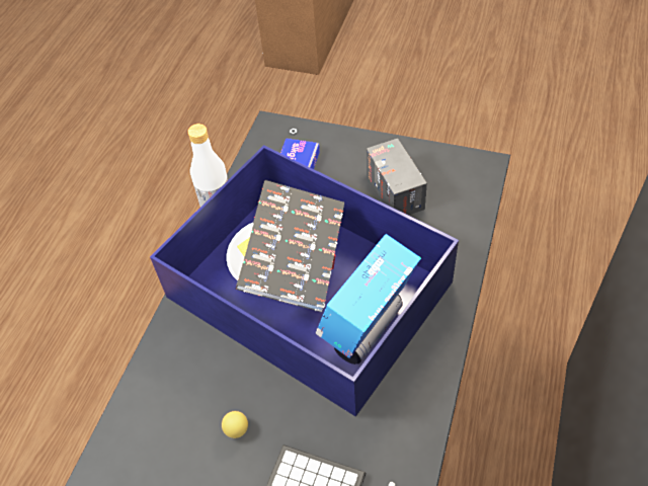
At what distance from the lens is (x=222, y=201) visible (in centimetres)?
130.0

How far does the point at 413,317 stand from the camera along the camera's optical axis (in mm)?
1164

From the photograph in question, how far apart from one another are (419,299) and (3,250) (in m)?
1.680

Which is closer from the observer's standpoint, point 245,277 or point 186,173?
point 245,277

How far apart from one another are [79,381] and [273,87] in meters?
1.287

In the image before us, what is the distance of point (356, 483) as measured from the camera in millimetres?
1064

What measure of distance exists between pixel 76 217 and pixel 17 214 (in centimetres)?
20.3

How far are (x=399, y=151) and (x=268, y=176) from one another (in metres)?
0.250

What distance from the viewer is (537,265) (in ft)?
7.216

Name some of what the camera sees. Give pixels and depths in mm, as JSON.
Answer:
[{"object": "box", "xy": [396, 177], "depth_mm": 1335}, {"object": "ball", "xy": [235, 424], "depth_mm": 1104}, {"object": "book", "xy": [291, 246], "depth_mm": 1195}]

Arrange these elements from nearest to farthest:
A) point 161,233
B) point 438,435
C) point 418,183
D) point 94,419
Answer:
point 438,435 → point 418,183 → point 94,419 → point 161,233

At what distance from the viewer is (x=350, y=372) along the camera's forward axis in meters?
1.184

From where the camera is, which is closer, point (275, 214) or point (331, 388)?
point (331, 388)

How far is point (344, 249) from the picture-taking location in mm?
1333

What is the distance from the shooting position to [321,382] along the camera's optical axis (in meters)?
1.125

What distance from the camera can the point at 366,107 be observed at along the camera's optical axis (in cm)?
265.7

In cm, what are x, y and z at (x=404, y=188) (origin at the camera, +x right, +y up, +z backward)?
(14.3, 9.7, -131.8)

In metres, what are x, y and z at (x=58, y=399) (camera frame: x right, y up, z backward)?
(-0.727, -0.428, -2.023)
